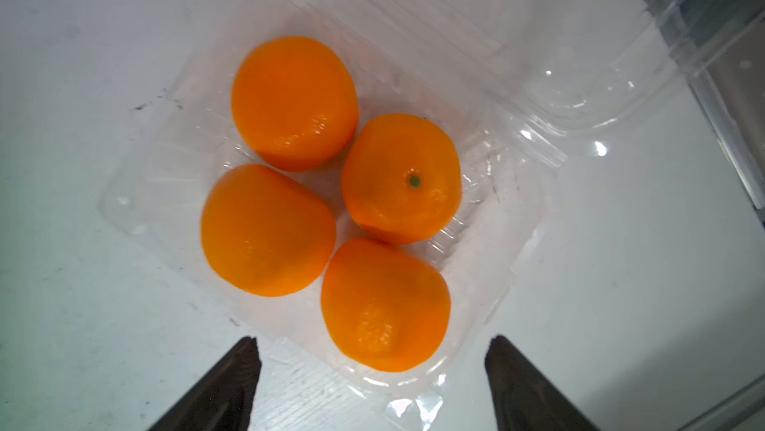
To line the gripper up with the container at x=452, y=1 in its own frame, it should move 5.8 cm right and 11.1 cm up.
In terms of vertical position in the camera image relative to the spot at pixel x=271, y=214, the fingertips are further down.
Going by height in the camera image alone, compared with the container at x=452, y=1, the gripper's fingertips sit lower.
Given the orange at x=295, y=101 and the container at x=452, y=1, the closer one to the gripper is the orange.
